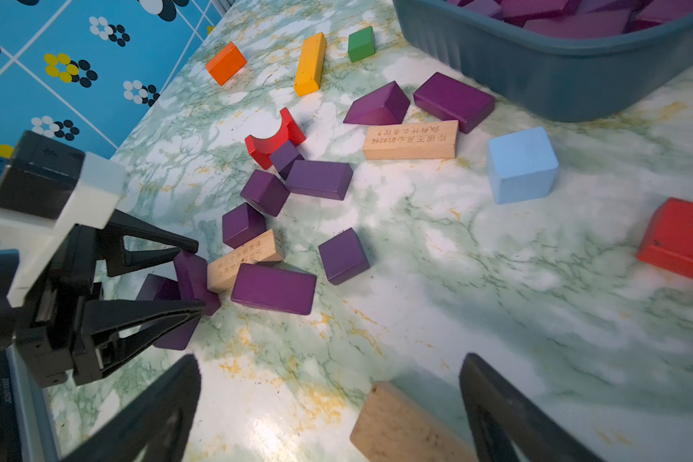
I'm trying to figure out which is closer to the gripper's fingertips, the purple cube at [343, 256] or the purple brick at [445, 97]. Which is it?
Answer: the purple cube
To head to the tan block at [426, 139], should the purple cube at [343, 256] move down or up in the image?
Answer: up
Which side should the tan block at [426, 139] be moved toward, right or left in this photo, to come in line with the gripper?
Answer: left
